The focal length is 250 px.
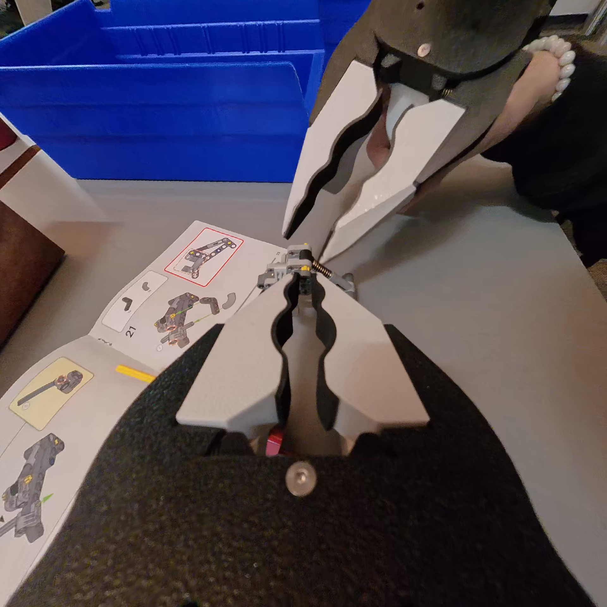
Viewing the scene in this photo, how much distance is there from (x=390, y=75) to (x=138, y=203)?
25.8cm

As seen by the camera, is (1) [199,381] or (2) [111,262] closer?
(1) [199,381]

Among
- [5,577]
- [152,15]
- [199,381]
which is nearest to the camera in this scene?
[199,381]

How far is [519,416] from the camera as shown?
0.498 ft

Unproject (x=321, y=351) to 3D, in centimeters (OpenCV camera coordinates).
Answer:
(1.2, 3.4, 17.8)

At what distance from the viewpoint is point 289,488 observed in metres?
0.049

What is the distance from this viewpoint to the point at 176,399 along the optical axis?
0.069 meters

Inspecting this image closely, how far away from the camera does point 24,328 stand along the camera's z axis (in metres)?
0.198

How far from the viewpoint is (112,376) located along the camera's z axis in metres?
0.167

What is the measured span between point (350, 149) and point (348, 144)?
0.043 feet

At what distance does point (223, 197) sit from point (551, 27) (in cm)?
389.3

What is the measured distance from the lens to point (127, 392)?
0.159m

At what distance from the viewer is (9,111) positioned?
0.228 meters

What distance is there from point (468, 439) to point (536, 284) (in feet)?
0.663

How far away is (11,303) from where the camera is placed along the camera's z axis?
7.55 inches

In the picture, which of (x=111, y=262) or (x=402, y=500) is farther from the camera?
(x=111, y=262)

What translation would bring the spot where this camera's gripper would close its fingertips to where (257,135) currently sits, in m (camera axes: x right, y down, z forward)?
(-0.042, -0.137, 0.077)

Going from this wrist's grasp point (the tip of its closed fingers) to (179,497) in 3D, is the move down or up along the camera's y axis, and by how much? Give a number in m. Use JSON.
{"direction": "down", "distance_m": 0.050}

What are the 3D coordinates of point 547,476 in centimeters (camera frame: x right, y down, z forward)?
(13.1, 9.3, 13.7)

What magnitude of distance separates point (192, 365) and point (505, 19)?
7.75 inches

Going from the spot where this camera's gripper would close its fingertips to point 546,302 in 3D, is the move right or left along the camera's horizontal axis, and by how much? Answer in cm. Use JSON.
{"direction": "right", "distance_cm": 18.0}

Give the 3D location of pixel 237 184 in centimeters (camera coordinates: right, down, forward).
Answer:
(-7.2, -13.0, 27.8)

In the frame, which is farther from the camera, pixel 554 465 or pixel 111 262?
pixel 111 262

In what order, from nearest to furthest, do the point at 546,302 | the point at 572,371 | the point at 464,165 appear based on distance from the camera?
the point at 572,371, the point at 546,302, the point at 464,165

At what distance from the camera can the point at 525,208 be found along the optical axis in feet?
0.782

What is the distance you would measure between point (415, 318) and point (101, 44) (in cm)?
49.7

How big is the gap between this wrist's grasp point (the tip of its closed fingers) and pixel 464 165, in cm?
25.2
